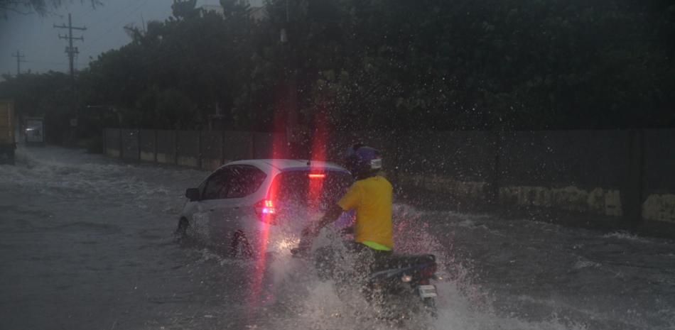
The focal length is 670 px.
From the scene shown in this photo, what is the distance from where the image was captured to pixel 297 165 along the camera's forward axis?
8078 mm

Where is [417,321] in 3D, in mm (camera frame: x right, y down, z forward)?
(612, 1203, 5168)

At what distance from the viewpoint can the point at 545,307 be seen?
6.92 meters

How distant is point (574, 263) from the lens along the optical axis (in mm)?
9242

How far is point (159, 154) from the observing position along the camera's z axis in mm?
37531

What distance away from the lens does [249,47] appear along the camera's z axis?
1078 inches

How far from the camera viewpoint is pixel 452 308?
6.00 metres

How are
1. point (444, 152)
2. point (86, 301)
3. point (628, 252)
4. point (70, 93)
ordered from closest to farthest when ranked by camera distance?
1. point (86, 301)
2. point (628, 252)
3. point (444, 152)
4. point (70, 93)

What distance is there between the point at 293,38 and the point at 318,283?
18433mm

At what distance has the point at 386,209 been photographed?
17.2 feet

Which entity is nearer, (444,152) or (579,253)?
(579,253)

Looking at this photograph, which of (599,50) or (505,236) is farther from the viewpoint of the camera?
(599,50)

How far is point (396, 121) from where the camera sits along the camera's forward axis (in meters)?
18.1

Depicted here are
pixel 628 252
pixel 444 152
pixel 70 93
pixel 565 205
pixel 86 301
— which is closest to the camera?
pixel 86 301

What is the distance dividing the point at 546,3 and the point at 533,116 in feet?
8.76

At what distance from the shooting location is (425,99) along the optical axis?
1681 cm

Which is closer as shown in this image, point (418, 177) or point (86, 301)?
point (86, 301)

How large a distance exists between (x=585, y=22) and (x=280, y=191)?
1037 centimetres

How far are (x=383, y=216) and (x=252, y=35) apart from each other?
2244cm

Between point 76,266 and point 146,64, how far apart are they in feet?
124

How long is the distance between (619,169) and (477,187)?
3.80 metres

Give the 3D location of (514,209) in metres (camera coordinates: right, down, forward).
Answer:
(3.80, 0.95, 14.51)

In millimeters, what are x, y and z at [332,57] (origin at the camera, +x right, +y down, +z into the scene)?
(-183, -3705, 23141)
